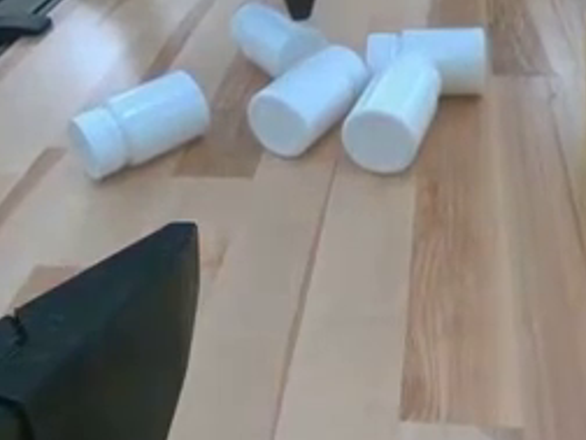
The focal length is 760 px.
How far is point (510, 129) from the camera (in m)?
0.427
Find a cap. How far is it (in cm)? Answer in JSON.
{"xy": [96, 131], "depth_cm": 39.6}
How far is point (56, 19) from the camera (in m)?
0.616
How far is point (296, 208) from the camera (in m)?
0.380
